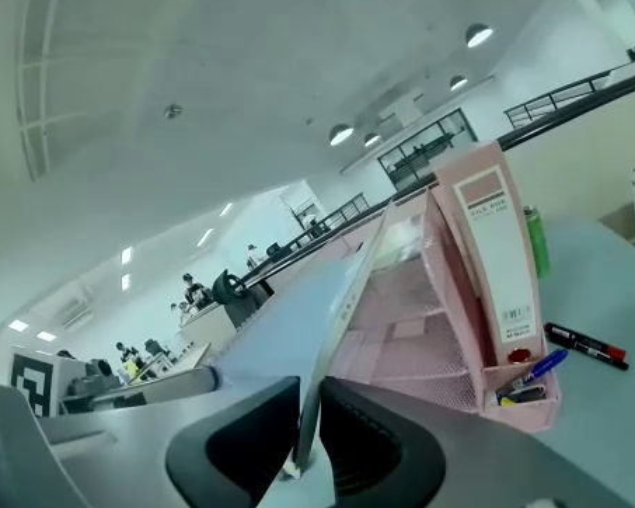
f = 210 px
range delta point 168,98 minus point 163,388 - 197 centimeters
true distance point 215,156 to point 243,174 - 60 centimeters
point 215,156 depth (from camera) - 312 centimeters
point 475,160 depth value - 15 centimeters
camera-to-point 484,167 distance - 14 centimeters
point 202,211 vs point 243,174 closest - Point 202,211
